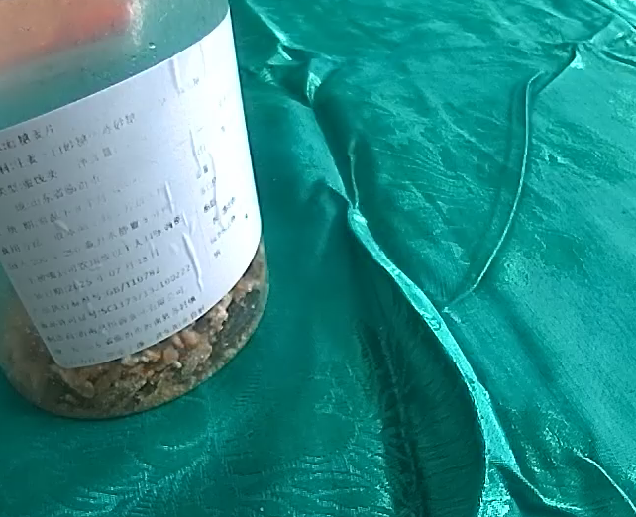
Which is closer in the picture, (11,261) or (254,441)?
(11,261)

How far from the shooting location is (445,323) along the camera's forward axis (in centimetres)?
15.8

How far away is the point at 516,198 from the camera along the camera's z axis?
201 mm

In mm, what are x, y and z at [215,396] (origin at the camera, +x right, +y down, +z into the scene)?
(-25, 33, 145)

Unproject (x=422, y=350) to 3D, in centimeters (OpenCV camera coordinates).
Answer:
(2.5, 2.2, 14.7)

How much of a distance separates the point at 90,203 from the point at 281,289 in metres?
0.075

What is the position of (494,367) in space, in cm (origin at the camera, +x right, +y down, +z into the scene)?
(4.4, 2.6, 14.6)

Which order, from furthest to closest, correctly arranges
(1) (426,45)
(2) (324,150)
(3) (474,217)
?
(1) (426,45), (2) (324,150), (3) (474,217)

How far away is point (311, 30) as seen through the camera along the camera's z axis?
1.119ft

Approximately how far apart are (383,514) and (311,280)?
0.244 feet

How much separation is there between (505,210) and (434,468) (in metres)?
0.103

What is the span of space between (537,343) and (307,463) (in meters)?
0.068

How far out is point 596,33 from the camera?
13.66 inches

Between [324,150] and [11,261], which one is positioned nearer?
[11,261]

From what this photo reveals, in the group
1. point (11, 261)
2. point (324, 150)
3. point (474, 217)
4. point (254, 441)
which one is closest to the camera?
point (11, 261)

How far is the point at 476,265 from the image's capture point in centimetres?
17.5

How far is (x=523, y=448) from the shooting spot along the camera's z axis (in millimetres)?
127

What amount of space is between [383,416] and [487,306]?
48 millimetres

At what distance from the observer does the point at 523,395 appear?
0.455ft

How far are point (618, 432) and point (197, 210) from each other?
0.108 m

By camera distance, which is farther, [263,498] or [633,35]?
[633,35]

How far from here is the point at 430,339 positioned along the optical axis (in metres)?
0.148

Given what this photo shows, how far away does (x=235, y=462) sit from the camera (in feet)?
0.427
